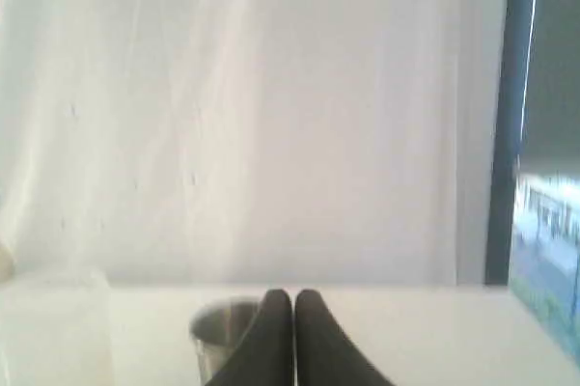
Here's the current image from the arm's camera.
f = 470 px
Q: Say the move that gets the fingers lined up with the frosted cup at pixel x=54, y=356. In cm, please. Number only. Count left and up as positive.
A: +19.5, -19.1
Q: Depth reading at the frosted cup at pixel x=54, y=356? In cm, please. Number only.
A: 41.7
